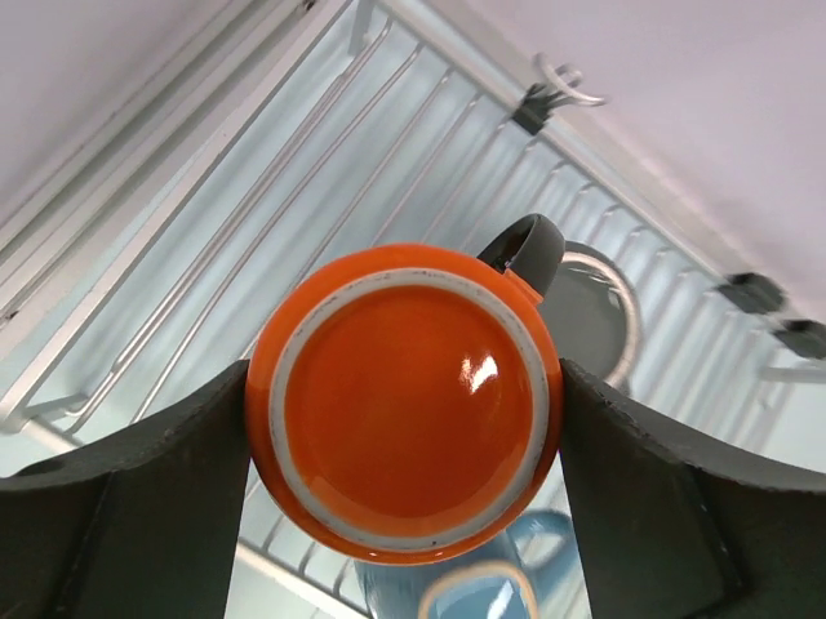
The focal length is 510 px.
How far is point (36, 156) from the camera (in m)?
0.280
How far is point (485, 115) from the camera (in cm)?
36.8
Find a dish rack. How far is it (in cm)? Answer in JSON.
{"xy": [377, 136], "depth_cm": 35.1}
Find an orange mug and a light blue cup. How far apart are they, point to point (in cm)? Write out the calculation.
Orange mug: at (405, 377), depth ≈ 12.8 cm
Light blue cup: at (485, 583), depth ≈ 20.1 cm
Gap across the image ≈ 9.7 cm
Depth gap = 20.1 − 12.8 = 7.3 cm
Distance = √(gap across the image² + depth gap²) = √(9.7² + 7.3²) = 12.1 cm
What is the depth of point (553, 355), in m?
0.128
